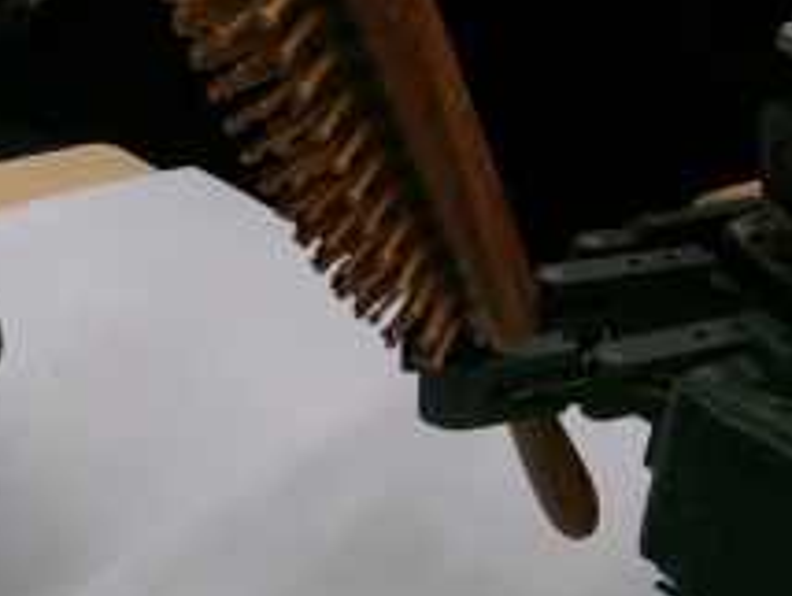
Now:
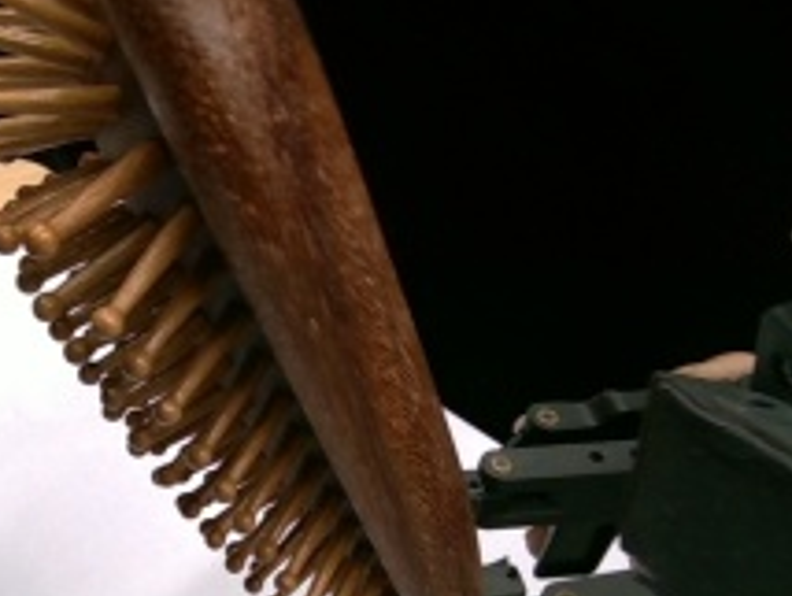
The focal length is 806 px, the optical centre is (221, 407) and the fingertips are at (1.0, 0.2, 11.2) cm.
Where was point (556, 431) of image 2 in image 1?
[600, 249]
